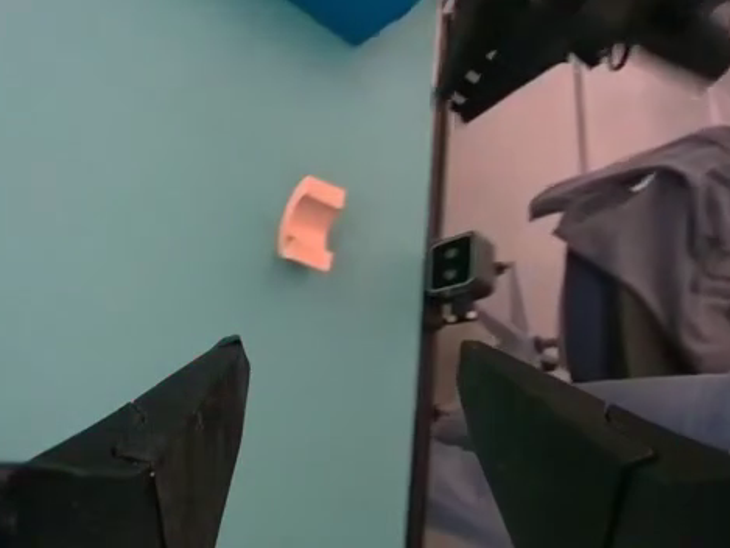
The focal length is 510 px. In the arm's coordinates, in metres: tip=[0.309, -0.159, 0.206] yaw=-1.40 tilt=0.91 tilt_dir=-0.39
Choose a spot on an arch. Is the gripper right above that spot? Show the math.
Arch: at (312, 223)
Where the gripper would land: (118, 424)
Gap right in the picture ~ 0.101 m
Gap up in the picture ~ 0.132 m
Picture right, in the arm's axes = (cos(yaw), sin(yaw)) = (cos(-1.40), sin(-1.40)) = (0.170, -0.985)
Picture up, in the arm's axes = (-sin(yaw), cos(yaw)) = (0.985, 0.170)
Move = gap right * picture right + gap up * picture up = 0.101 * (0.170, -0.985) + 0.132 * (0.985, 0.170) = (0.147, -0.077) m
Target = tip + move = (0.309, -0.159) + (0.147, -0.077) = (0.456, -0.236) m
Length of the move = sqrt(0.147**2 + (-0.077)**2) = 0.166 m
Lined up (within 0.02 m)? 0.166 >= 0.02, so no
